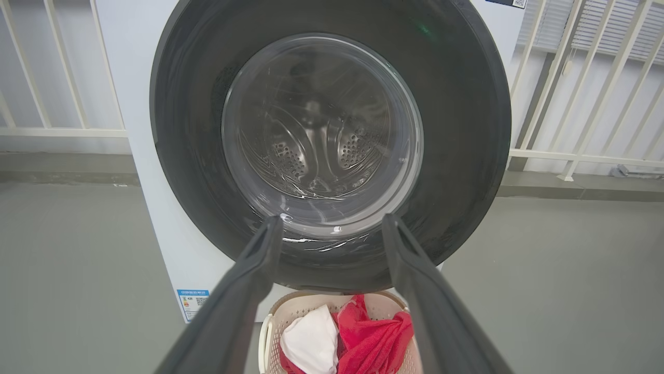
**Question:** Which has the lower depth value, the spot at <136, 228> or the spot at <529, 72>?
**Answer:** The spot at <136, 228>

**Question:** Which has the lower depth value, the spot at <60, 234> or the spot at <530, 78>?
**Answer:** The spot at <60, 234>

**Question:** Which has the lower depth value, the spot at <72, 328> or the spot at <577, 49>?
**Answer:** The spot at <72, 328>

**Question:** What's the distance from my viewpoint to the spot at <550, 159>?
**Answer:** 137.4 centimetres

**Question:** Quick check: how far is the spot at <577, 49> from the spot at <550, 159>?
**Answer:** 55.4 centimetres

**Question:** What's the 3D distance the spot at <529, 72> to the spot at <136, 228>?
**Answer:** 181.3 centimetres

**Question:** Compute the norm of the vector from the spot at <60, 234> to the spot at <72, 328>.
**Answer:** 38.2 centimetres

